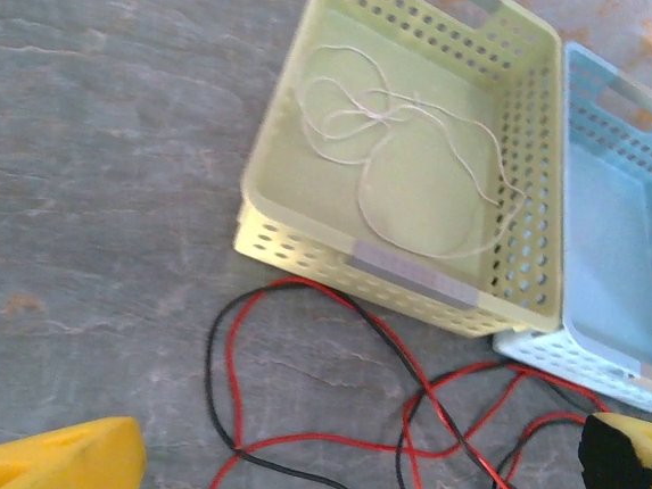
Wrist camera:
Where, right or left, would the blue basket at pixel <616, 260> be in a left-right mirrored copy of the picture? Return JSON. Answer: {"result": "left"}
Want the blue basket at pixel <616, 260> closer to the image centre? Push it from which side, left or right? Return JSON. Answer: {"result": "right"}
